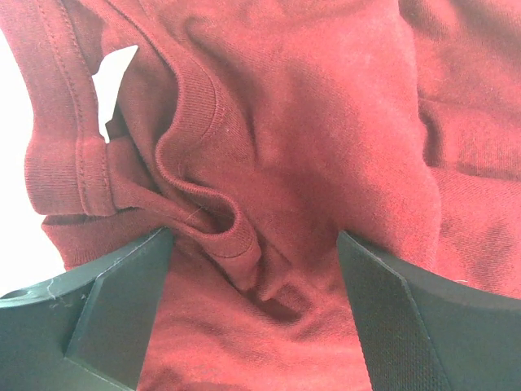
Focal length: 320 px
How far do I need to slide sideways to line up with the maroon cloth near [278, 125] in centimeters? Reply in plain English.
1.0 centimeters right to line up with the maroon cloth near [278, 125].
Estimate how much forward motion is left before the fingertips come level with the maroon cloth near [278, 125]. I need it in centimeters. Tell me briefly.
Roughly 1.8 centimeters ahead of the tips.
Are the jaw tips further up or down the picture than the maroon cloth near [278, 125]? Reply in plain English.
The jaw tips are further down in the picture.
